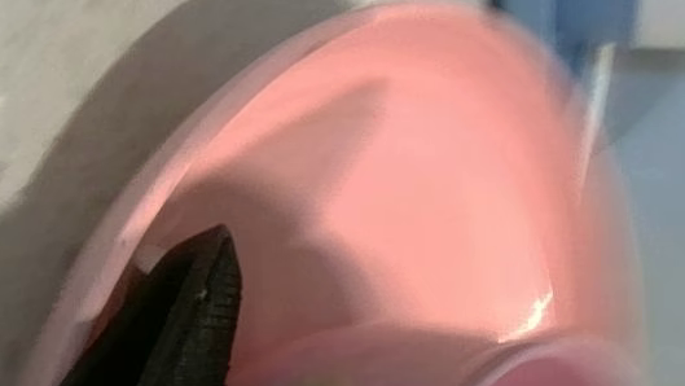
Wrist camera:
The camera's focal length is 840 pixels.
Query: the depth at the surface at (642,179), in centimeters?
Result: 46.2cm
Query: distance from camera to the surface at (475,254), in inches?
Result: 9.8in
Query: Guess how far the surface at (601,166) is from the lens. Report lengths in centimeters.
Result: 47.4cm
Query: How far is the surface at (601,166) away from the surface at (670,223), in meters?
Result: 0.052m
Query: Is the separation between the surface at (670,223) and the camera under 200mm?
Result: no
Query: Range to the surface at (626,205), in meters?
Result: 0.460m
